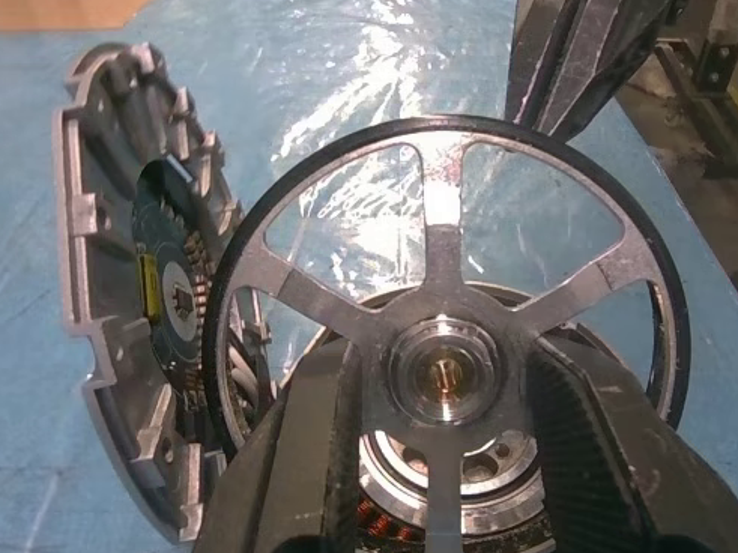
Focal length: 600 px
- camera-to-point at [278, 50] minus camera-to-point at [139, 214]?
A) 320 mm
B) 183 mm
- A
- Depth of the spoked rotor seen at [444, 229] from the viewer?
A) 97 mm
B) 954 mm
C) 208 mm
D) 445 mm
- A
- If you stretched a string from the point at [99, 111] straight to the spoked rotor seen at [444, 229], how long would it be?
A) 23 mm
B) 56 mm
C) 36 mm
D) 86 mm
- B
- please estimate depth for the point at [17, 166]
A) 1238 mm
B) 2465 mm
C) 312 mm
D) 622 mm
- C
- Give the depth of the point at [99, 111] relative to the camera.
A) 88 mm
B) 49 mm
- A
- Estimate how far from the lens the point at [269, 200] is.
A) 98 mm
B) 424 mm
C) 47 mm
D) 203 mm
- A
- Checking: how far is the point at [111, 505] from my camera right now?
A) 299 mm
B) 48 mm
C) 88 mm
D) 162 mm
- D
- What's the depth of the point at [254, 108] in this frame?
A) 349 mm
B) 585 mm
C) 982 mm
- A
